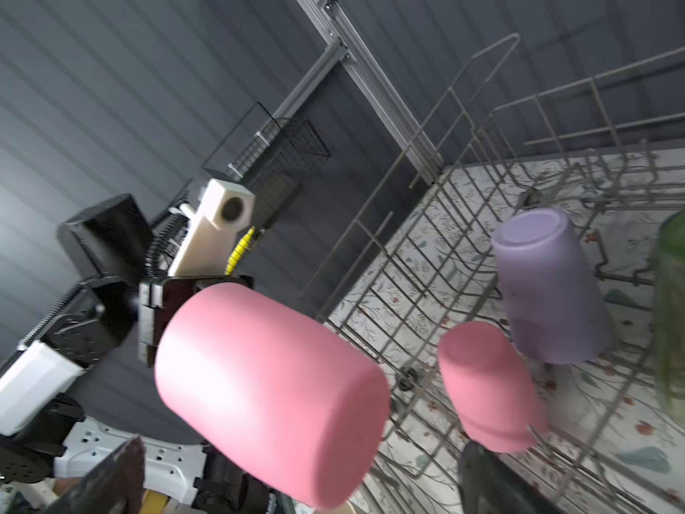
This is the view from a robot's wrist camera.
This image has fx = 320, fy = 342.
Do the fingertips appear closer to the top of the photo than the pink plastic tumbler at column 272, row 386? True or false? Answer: false
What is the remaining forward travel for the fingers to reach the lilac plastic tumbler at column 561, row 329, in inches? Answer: 7
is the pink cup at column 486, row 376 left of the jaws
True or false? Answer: false
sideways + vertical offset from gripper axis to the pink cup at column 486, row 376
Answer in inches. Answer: right by 6, down by 4
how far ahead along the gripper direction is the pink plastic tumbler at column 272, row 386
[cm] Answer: 3
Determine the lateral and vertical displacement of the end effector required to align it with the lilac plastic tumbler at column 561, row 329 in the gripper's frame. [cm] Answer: right by 23, down by 8
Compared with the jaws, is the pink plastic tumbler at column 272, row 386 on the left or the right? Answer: left
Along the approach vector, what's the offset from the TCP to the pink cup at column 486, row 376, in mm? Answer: 144
